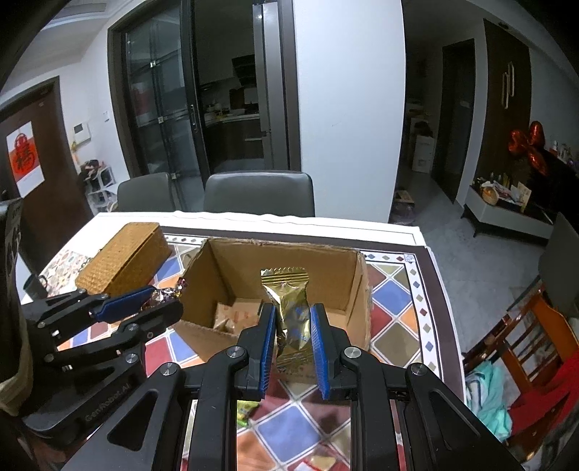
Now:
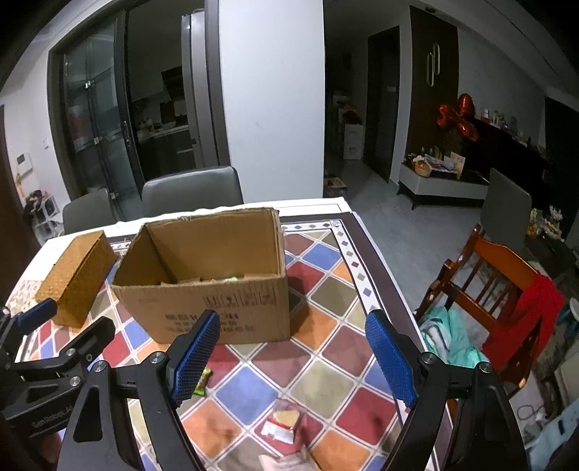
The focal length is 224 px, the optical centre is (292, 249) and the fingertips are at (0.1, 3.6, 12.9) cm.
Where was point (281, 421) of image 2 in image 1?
[317, 465]
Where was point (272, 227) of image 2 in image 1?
[354, 269]
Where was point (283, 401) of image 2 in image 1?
[323, 446]
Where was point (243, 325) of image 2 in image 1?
[301, 366]
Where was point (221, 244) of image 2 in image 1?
[293, 274]
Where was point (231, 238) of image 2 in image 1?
[306, 270]
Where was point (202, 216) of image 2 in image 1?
[277, 244]
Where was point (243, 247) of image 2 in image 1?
[317, 282]
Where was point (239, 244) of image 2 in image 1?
[313, 277]
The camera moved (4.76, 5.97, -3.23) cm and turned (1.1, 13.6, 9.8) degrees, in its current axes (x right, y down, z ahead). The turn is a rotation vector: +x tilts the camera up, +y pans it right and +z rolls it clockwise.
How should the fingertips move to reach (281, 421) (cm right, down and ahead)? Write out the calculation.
Same point in image 1: (317, 465)
Lens distortion: too large to triangulate
Depth by eye ~ 21.7 cm
Right of the camera ~ -1.4 cm
Down from the camera ~ 21.2 cm
Offset = (right, down, depth) - fingertips = (-1.4, 21.2, 21.7) - (0.1, 3.6, 12.9) = (-1.5, 17.6, 8.8) cm
Between the fingers? no
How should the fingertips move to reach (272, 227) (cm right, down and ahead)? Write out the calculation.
Same point in image 1: (354, 269)
Lens distortion: small
Corrected for the turn = (354, 269) rotated by (-1.1, -13.6, -9.8) degrees = (302, 266)
Shift in y = 266 - 227 = 39 px
Pixels from centre = 266 - 249 = 17 px
Depth = (focal length * move down - pixels from centre * move ahead) / shift = (224 * 5.97 - 17 * (-3.23)) / 39 = (1337.28 - (-54.91)) / 39 = 1392.19 / 39 = 35.7 cm
Right of the camera = (x - centre x) * depth / focal length = (272 - 292) * 35.7 / 224 = -3.2 cm
Down from the camera = (y - centre y) * depth / focal length = (227 - 249) * 35.7 / 224 = -3.5 cm
Offset = (right, down, depth) - fingertips = (-3.2, -3.5, 35.7) - (0.1, 3.6, 12.9) = (-3.3, -7.1, 22.8) cm
Between the fingers? no
